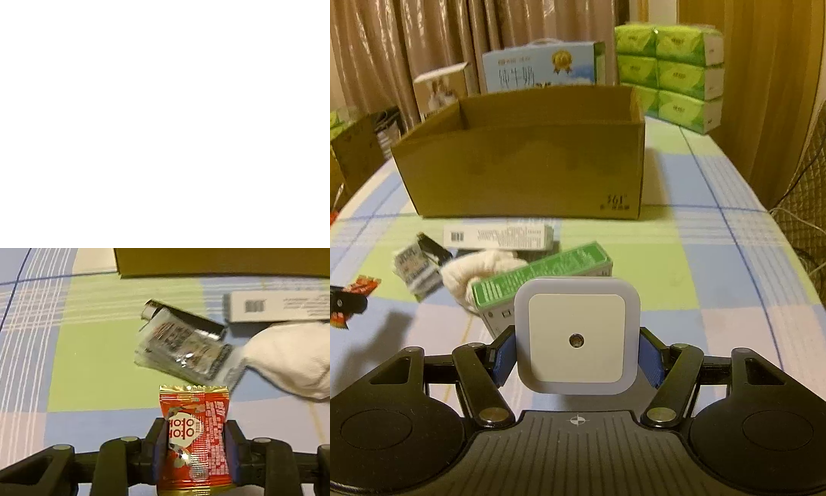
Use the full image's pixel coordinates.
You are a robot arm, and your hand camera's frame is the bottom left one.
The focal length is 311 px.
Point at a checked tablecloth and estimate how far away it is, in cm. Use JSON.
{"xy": [10, 336], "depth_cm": 27.5}
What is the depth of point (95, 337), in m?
0.281
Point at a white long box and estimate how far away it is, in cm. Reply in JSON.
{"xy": [289, 305], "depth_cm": 26.7}
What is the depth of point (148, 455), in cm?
10.4
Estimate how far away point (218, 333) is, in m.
0.278
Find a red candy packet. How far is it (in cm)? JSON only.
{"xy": [193, 445], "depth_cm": 15.0}
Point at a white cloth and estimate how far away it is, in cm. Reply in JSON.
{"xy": [306, 357], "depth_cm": 22.4}
